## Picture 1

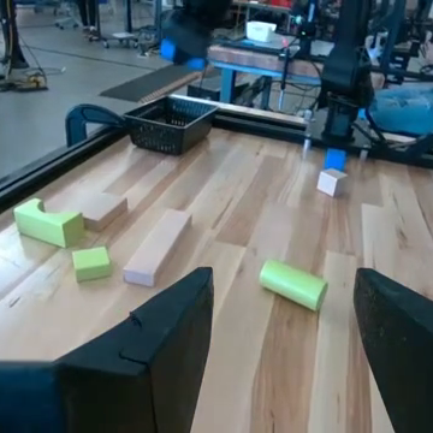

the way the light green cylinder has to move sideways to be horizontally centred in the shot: left.
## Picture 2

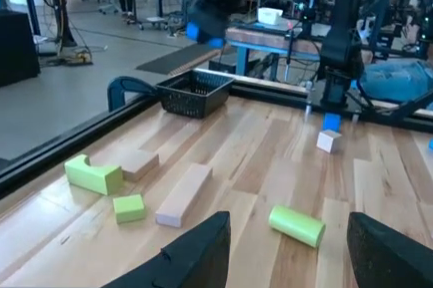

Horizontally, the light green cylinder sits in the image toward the right.
